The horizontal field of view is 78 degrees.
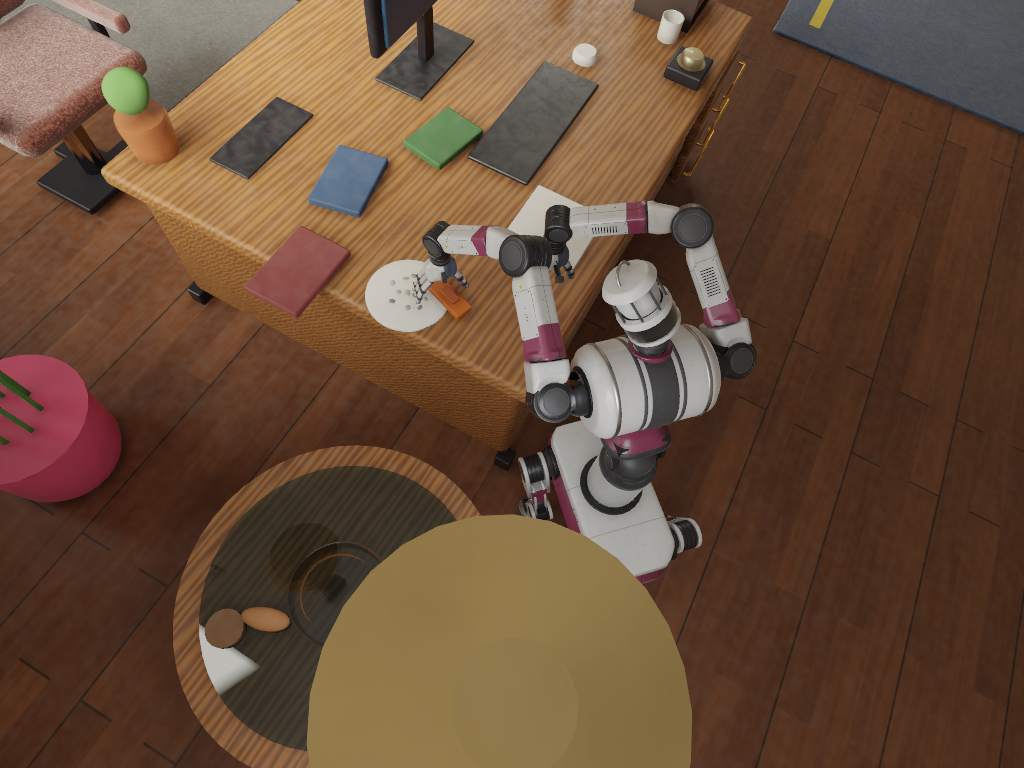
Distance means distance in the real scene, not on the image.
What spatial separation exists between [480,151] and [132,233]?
1755 millimetres

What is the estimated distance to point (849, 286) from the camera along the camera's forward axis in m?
3.115

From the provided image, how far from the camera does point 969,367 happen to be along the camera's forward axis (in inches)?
116.76

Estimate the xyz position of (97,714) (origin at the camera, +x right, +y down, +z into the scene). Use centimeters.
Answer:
(-134.7, 107.4, 206.0)

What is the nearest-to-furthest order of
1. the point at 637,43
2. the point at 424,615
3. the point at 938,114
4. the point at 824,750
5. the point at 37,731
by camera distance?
the point at 424,615
the point at 37,731
the point at 824,750
the point at 637,43
the point at 938,114

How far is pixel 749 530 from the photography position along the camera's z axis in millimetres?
2525

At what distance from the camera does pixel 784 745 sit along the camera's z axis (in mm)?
2197

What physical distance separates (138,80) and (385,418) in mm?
1395

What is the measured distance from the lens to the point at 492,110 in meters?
2.331

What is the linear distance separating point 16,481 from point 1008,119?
16.963ft

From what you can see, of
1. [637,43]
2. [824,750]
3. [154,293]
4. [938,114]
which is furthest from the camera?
[938,114]

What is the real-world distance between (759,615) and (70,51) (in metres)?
3.484

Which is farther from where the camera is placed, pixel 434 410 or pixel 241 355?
pixel 241 355

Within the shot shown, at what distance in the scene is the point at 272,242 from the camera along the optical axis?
1.990 metres

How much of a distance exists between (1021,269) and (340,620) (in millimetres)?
3882

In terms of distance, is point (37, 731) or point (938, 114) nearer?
point (37, 731)

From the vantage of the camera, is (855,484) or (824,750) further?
(855,484)

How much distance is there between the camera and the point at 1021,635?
2437 millimetres

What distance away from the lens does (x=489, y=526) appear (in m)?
0.799

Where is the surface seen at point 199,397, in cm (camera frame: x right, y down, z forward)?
(-126.5, 5.5, 256.7)

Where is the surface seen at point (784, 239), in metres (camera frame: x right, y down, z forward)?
(1.381, -0.732, 3.212)

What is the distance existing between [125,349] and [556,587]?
2.560 meters

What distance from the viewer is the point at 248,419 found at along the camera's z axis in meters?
2.544
